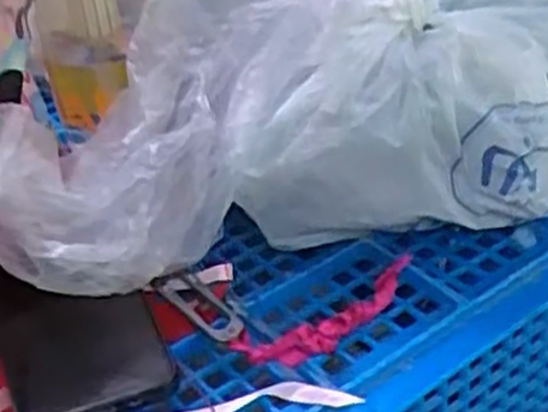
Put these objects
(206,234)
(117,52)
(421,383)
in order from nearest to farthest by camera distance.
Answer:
(421,383), (206,234), (117,52)

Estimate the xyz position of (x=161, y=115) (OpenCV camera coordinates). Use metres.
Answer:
(-0.060, -0.048, 0.463)

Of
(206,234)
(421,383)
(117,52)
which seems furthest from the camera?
(117,52)

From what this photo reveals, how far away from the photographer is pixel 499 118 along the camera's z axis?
435 mm

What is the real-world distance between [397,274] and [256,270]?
91mm

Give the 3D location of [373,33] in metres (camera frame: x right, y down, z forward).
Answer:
(0.053, -0.093, 0.462)

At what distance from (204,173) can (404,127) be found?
107mm

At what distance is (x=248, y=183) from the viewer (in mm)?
459

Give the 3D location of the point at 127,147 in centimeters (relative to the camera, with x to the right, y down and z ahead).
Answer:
(-7.4, -3.0, 43.9)

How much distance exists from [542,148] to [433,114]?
67 mm

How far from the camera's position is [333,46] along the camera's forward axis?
0.461 metres

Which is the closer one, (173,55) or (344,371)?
(344,371)

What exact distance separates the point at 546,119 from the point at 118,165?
0.731ft

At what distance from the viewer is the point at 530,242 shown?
19.87 inches

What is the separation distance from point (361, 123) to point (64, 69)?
0.870 ft

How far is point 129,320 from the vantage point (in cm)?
48.3

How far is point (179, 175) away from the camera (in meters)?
0.450

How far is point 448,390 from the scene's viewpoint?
45.7 centimetres

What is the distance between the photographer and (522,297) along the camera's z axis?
1.523 ft

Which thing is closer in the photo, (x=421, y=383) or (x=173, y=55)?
(x=421, y=383)

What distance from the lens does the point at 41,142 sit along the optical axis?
0.445 metres

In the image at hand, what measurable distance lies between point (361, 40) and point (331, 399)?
0.621 ft

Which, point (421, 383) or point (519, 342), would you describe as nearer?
point (421, 383)
